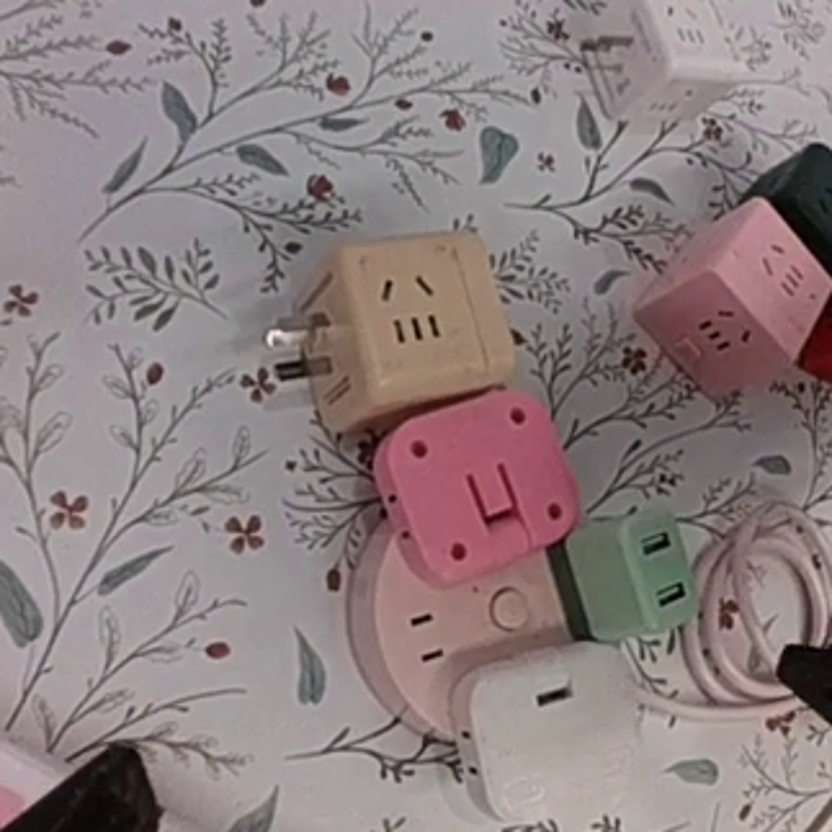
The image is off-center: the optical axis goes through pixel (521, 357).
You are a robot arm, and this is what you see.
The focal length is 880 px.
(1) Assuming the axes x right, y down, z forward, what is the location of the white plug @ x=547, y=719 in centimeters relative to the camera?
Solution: (0.9, 12.1, 27.7)
